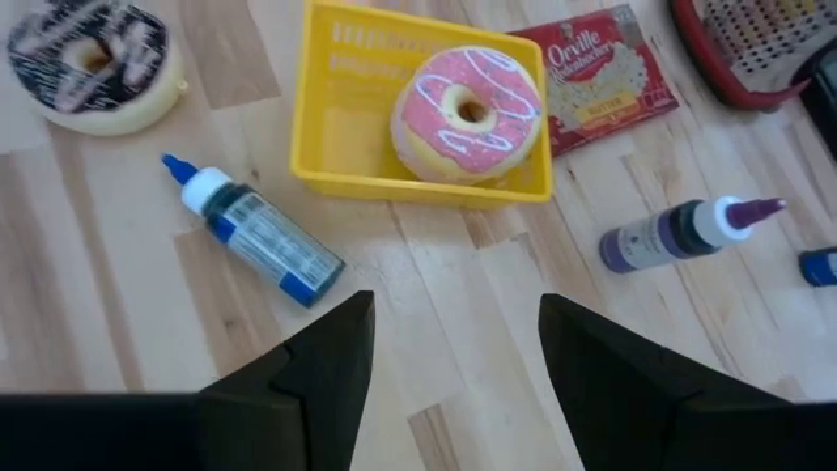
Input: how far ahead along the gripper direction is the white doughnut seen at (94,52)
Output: 6.6 in.
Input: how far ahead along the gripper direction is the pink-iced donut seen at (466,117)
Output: 7.0 in.
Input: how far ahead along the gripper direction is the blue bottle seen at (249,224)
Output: 4.8 in.
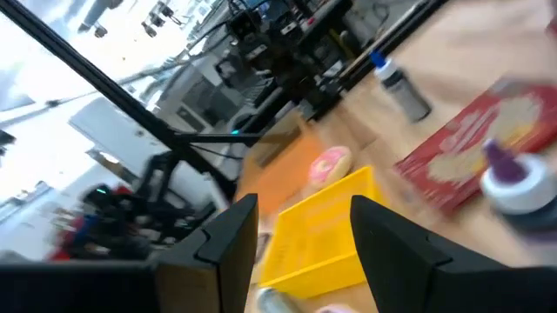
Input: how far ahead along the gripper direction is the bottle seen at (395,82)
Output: 11.8 in.
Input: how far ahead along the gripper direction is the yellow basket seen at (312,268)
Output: 5.1 in.
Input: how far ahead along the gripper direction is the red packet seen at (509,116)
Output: 7.0 in.
